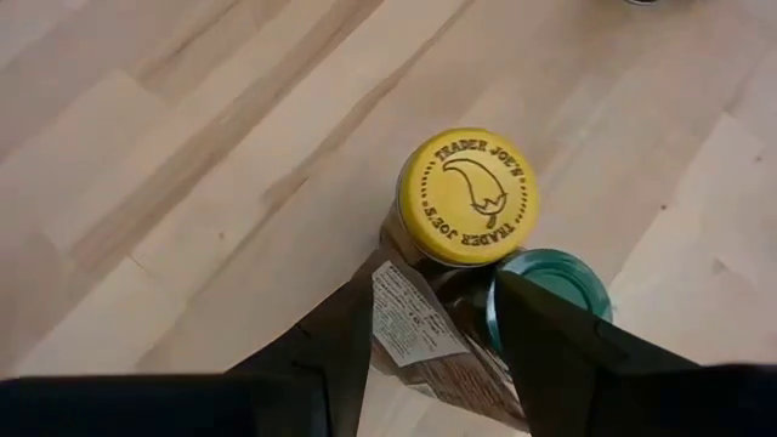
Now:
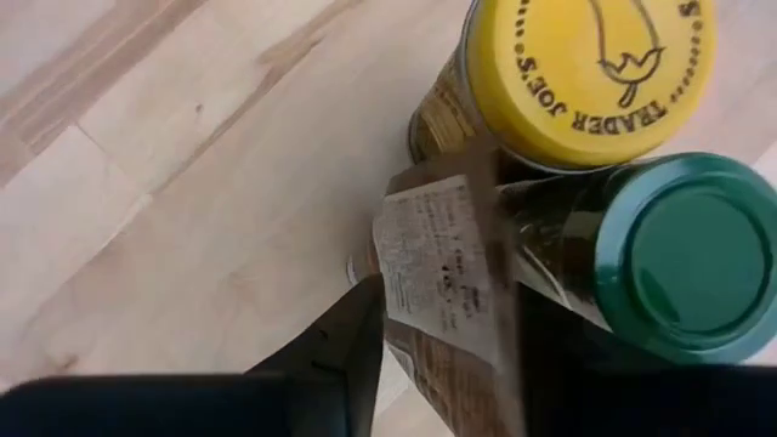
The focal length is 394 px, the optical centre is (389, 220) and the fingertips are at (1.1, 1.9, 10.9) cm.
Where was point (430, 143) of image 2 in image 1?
[393, 247]
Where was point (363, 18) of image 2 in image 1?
[336, 159]
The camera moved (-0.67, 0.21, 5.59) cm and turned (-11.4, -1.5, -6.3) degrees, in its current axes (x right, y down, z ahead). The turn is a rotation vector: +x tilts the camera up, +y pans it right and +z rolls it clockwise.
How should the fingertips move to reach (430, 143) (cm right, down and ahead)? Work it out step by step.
Same point in image 1: (393, 247)
Lens distortion: small
Without the rotation = (393, 247) rotated by (11.4, 1.5, 6.3) degrees = (405, 169)
Shift in y = 169 - 143 = 26 px
Pixels from centre = 169 - 220 = -51 px
Depth = (focal length * move down - pixels from centre * move ahead) / shift = (394 * 0.21 - (-51) * 5.59) / 26 = (82.74 - (-285.09)) / 26 = 367.83 / 26 = 14.1 cm
Right of the camera = (x - centre x) * depth / focal length = (430 - 389) * 14.1 / 394 = 1.5 cm
Down from the camera = (y - centre y) * depth / focal length = (143 - 220) * 14.1 / 394 = -2.8 cm
Offset = (right, down, depth) - fingertips = (1.5, -2.8, 14.1) - (1.1, 1.9, 10.9) = (0.4, -4.7, 3.2) cm
Would the fingertips close on that exact spot? no
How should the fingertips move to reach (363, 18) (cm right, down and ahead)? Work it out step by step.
Same point in image 1: (336, 159)
Lens distortion: small
Without the rotation = (336, 159) rotated by (11.4, 1.5, 6.3) degrees = (356, 70)
Shift in y = 70 - 18 = 52 px
Pixels from centre = 70 - 220 = -150 px
Depth = (focal length * move down - pixels from centre * move ahead) / shift = (394 * 0.21 - (-150) * 5.59) / 52 = (82.74 - (-838.5)) / 52 = 921.24 / 52 = 17.7 cm
Right of the camera = (x - centre x) * depth / focal length = (363 - 389) * 17.7 / 394 = -1.2 cm
Down from the camera = (y - centre y) * depth / focal length = (18 - 220) * 17.7 / 394 = -9.1 cm
Offset = (right, down, depth) - fingertips = (-1.2, -9.1, 17.7) - (1.1, 1.9, 10.9) = (-2.3, -11.0, 6.8) cm
Would the fingertips close on that exact spot? no
